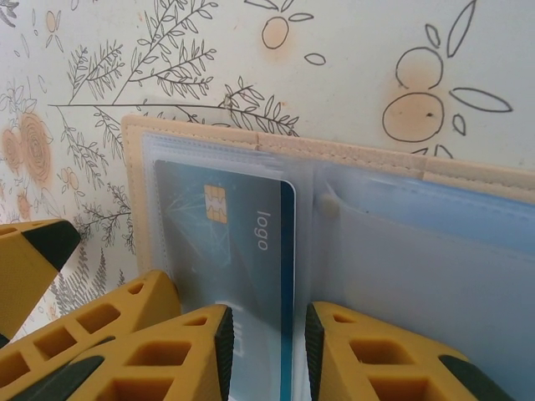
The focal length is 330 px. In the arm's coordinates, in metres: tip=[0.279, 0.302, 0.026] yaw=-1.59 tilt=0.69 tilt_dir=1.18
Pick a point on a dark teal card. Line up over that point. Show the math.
Dark teal card: at (226, 233)
Where the gripper would land: (290, 304)
Gap right in the picture ≈ -0.024 m
Gap up in the picture ≈ 0.019 m
Picture right, in the arm's axes = (cos(yaw), sin(yaw)) = (cos(-1.59), sin(-1.59)) = (-0.019, -1.000)
Picture up, in the arm's axes = (-sin(yaw), cos(yaw)) = (1.000, -0.019)
Move = gap right × picture right + gap up × picture up = -0.024 × (-0.019, -1.000) + 0.019 × (1.000, -0.019) = (0.019, 0.024) m
New position = tip + move = (0.279, 0.302) + (0.019, 0.024) = (0.298, 0.326) m
Length of the move = √(0.019² + 0.024²) = 0.031 m
Lined up before the move (within 0.02 m)? 0.031 ≥ 0.02, so no
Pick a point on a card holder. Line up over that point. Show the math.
Card holder: at (368, 159)
Where the gripper would land: (290, 304)
Gap right in the picture ≈ 0.021 m
Gap up in the picture ≈ 0.046 m
Picture right, in the arm's axes = (cos(yaw), sin(yaw)) = (cos(-1.59), sin(-1.59)) = (-0.019, -1.000)
Picture up, in the arm's axes = (-sin(yaw), cos(yaw)) = (1.000, -0.019)
Move = gap right × picture right + gap up × picture up = 0.021 × (-0.019, -1.000) + 0.046 × (1.000, -0.019) = (0.046, -0.022) m
New position = tip + move = (0.279, 0.302) + (0.046, -0.022) = (0.325, 0.280) m
Length of the move = √(0.046² + (-0.022)²) = 0.051 m
Lined up before the move (within 0.02 m)? 0.051 ≥ 0.02, so no
